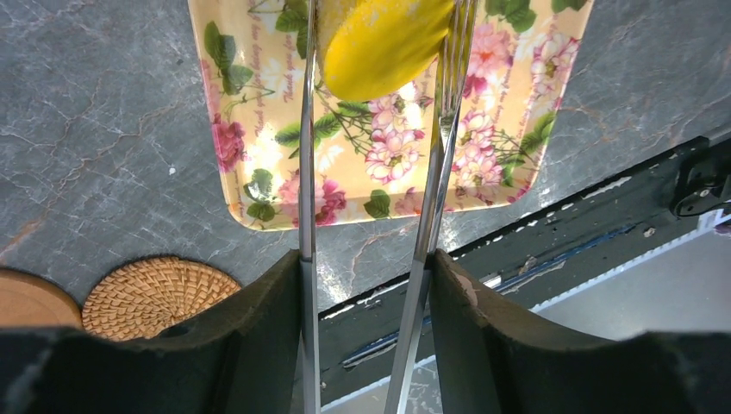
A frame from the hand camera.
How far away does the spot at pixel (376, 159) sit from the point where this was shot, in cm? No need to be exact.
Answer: 24
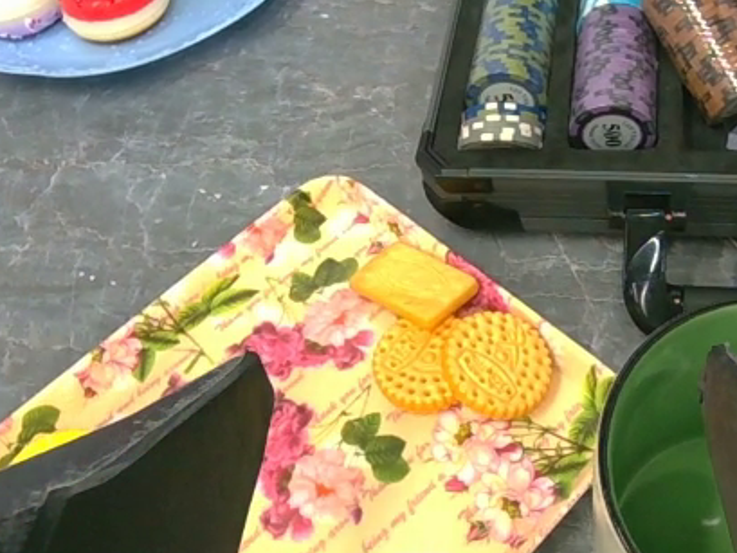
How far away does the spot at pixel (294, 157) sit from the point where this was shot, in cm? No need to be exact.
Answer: 45
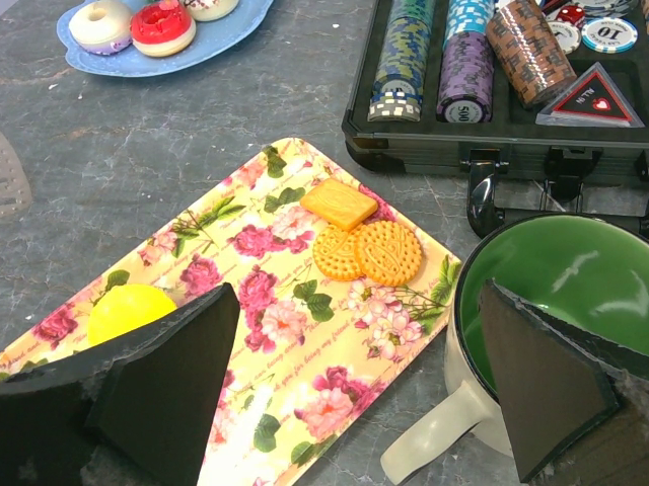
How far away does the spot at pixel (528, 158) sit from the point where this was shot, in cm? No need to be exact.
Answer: 30
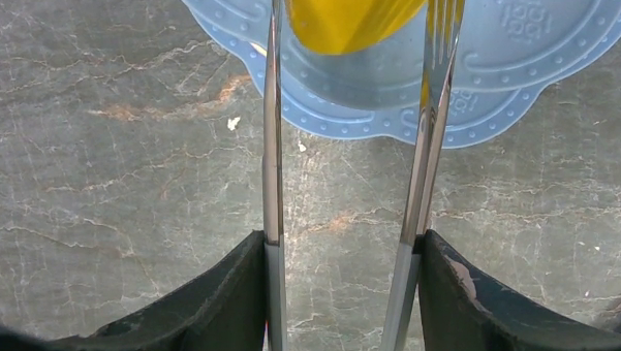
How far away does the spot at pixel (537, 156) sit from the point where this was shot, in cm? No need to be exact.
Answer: 27
